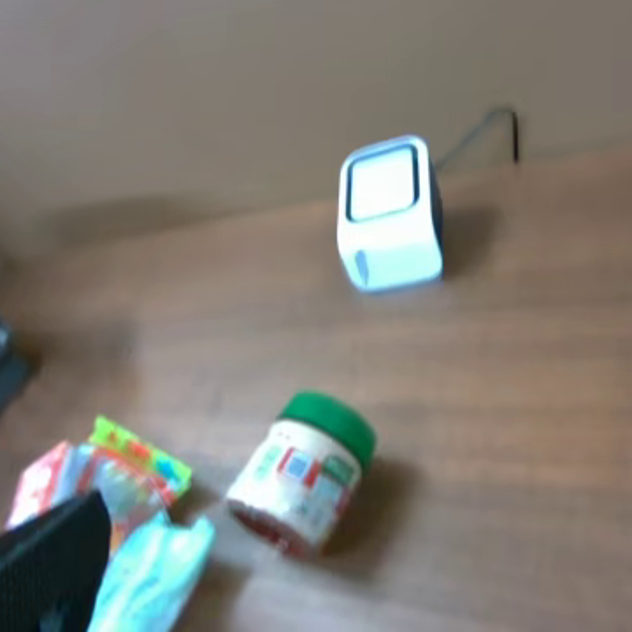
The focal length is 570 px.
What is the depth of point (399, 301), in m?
0.518
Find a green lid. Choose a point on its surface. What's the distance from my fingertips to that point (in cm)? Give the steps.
Where the fingertips would meet: pixel (381, 523), depth: about 9.5 cm
Green lid: pixel (311, 409), depth: about 35.7 cm
Ahead = object depth - fingertip depth = 35.7 - 9.5 = 26.2 cm
Right of the fingertips: about -4.4 cm
Down from the fingertips: about 2.5 cm
Straight-line distance = sqrt(ahead^2 + right^2 + down^2) = sqrt(26.2^2 + (-4.4)^2 + 2.5^2) = 26.7 cm
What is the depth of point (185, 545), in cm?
35.6
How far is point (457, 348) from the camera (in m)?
0.448
